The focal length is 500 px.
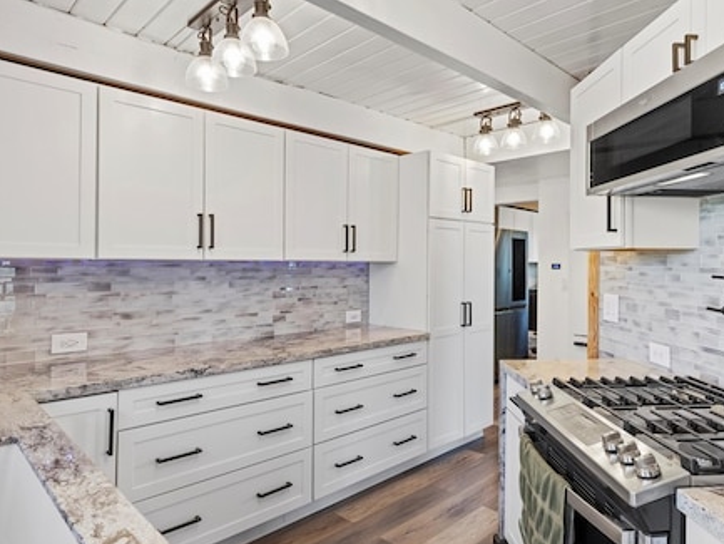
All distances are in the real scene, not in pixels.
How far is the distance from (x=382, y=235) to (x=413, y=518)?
70.7 inches

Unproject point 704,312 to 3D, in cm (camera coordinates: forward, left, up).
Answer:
(186, -138, -16)

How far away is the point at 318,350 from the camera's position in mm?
2760

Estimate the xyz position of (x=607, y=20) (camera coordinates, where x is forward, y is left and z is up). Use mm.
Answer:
(2167, -1138, 1160)

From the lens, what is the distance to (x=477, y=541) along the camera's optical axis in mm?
2458

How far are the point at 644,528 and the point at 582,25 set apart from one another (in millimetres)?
2122

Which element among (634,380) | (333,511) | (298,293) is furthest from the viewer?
(298,293)

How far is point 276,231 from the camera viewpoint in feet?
9.73

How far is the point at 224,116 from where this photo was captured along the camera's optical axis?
276 cm

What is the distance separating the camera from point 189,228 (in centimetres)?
265

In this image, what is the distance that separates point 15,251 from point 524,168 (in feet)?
12.9

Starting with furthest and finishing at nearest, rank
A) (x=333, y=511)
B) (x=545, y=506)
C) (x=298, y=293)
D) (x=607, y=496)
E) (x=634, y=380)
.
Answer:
(x=298, y=293) → (x=333, y=511) → (x=634, y=380) → (x=545, y=506) → (x=607, y=496)

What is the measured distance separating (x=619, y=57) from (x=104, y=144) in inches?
89.9

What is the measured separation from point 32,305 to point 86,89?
1020 mm

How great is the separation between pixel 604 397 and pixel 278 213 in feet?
6.63

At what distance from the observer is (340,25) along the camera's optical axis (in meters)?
2.39

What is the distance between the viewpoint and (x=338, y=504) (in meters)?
2.91

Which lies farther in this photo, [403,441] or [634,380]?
[403,441]

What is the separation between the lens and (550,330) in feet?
15.2

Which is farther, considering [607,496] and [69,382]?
[69,382]

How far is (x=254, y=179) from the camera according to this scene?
2.87 meters

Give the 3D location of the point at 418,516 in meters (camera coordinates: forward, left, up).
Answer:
(2.74, -0.32, -1.34)

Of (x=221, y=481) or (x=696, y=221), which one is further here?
(x=221, y=481)
